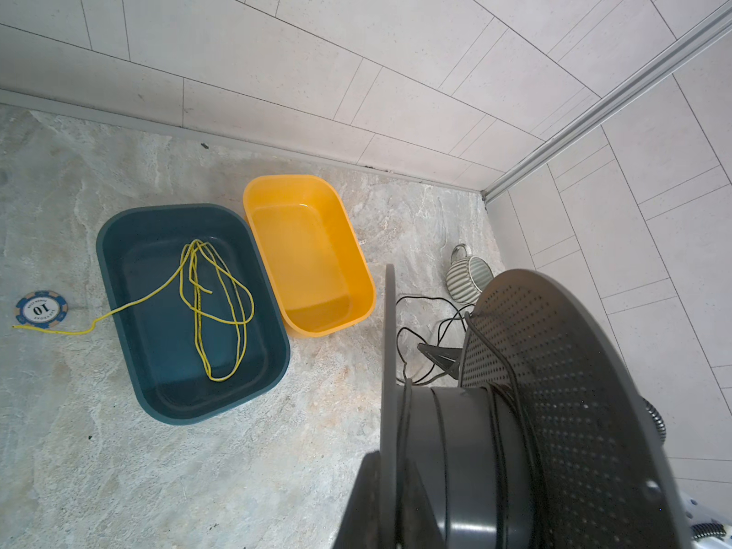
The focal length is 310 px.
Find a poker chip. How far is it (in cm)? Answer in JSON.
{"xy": [41, 309], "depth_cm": 33.5}
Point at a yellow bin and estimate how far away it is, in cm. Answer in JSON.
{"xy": [294, 208], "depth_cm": 54.3}
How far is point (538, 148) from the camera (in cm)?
81.9
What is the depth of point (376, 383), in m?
0.531
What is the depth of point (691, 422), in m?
0.627
